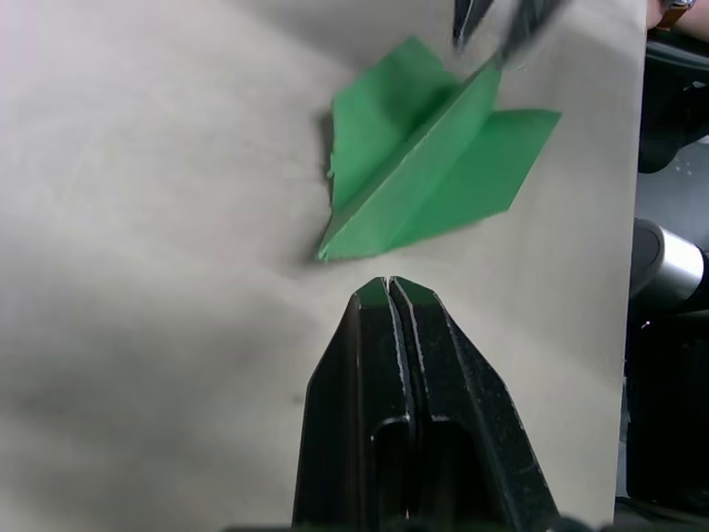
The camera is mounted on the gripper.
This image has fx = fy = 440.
(1) From the camera's point of view, is the spot at pixel (284, 38) more than 10 centimeters away?
Solution: Yes.
(2) I want to know how far the spot at pixel (305, 191) is from the camera.
Solution: 16.5 centimeters.
(3) Measured from the camera, is the spot at pixel (327, 421) farther than the spot at pixel (553, 231)?
Solution: No.
(4) The spot at pixel (345, 192): less than 40 centimeters from camera?
Solution: Yes.
(5) how far the spot at pixel (345, 192) from the spot at pixel (250, 401)
Solution: 8.8 centimeters.
(6) What is the range offset of the spot at pixel (454, 159) behind the spot at pixel (250, 401)?
Solution: 7.0 centimeters.
(7) The spot at pixel (454, 159) from the spot at pixel (284, 38), distance?
Solution: 9.7 centimeters.
(8) How far would I have to move to get from the spot at pixel (327, 421) to the spot at pixel (553, 231) in a straight line?
Solution: 15.4 centimeters.
